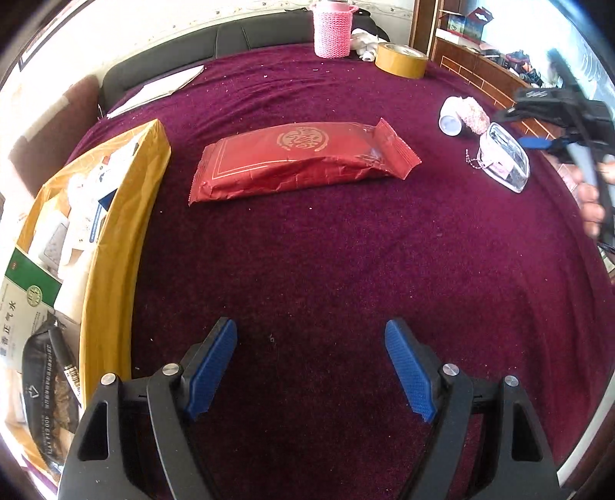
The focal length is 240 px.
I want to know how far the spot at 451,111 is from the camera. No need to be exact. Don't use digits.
nineteen centimetres
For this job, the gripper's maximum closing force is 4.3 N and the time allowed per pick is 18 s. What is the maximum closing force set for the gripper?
The maximum closing force is 4.3 N.
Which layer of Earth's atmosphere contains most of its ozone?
Most of the ozone is in the stratosphere.
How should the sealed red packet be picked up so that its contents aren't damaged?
Gently, without squeezing hard
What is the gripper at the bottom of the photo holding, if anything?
It isn't holding anything; its jaws are open and empty.
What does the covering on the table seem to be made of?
Velvety fabric
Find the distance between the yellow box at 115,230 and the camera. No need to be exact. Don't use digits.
eleven centimetres
